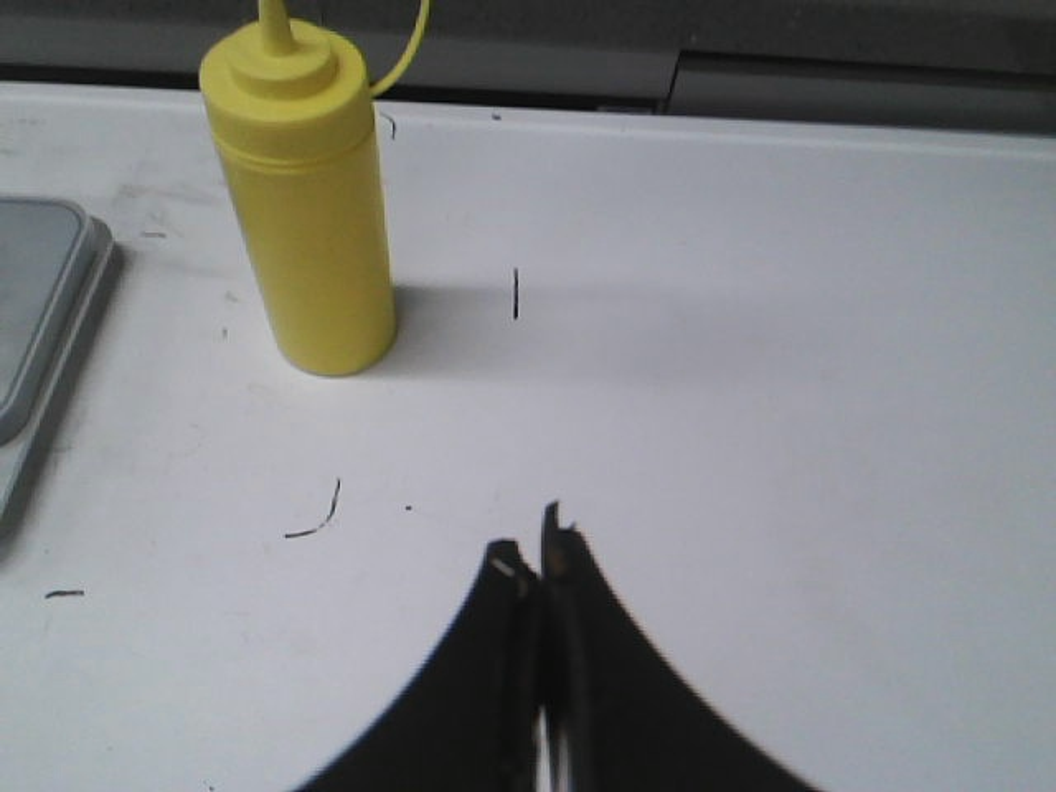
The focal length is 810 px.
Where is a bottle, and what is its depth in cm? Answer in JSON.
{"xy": [284, 83], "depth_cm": 28.4}
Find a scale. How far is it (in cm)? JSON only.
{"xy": [60, 256], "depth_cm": 40.4}
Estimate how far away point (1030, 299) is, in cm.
48.7
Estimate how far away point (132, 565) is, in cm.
35.6
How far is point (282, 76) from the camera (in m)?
0.28
